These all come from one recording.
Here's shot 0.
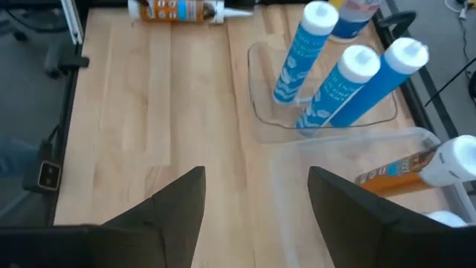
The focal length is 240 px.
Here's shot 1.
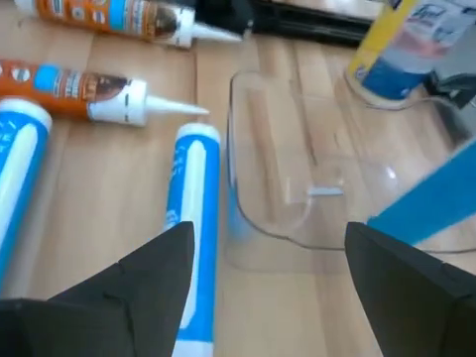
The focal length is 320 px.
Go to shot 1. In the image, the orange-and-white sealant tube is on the left.
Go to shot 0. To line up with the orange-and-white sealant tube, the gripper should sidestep right.
